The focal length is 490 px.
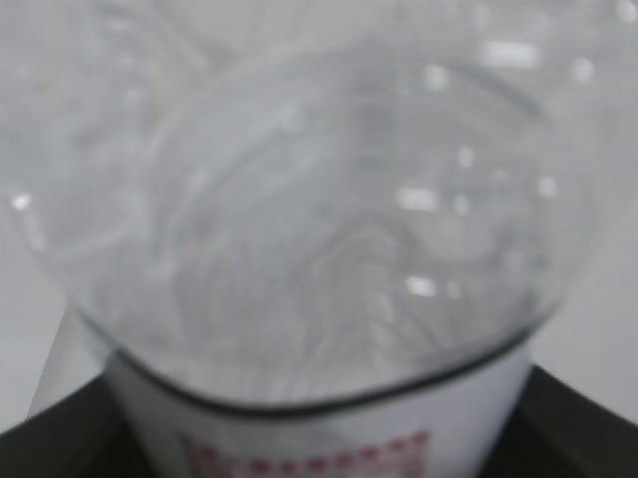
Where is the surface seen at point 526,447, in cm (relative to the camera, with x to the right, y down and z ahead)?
(2.9, 3.2, 6.9)

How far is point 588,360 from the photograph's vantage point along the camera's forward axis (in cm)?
28.2

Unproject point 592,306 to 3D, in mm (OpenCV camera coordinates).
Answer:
(159, 50, 290)

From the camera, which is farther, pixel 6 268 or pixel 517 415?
pixel 6 268

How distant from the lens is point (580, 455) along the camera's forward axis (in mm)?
62

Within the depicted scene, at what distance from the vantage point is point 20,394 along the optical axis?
363 millimetres

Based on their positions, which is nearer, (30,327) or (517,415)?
(517,415)

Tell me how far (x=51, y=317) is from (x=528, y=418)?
39.2 centimetres

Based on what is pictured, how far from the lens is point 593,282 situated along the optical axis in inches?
11.55

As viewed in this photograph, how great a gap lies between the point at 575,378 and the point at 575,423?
24.5 centimetres

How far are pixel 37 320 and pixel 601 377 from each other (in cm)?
38.0

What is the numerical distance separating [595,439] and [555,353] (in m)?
0.250

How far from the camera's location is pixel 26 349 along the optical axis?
1.186 feet

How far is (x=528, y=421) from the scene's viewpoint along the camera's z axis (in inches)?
2.79

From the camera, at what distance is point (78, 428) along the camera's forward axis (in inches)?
2.72

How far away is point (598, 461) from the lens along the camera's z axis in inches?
2.37
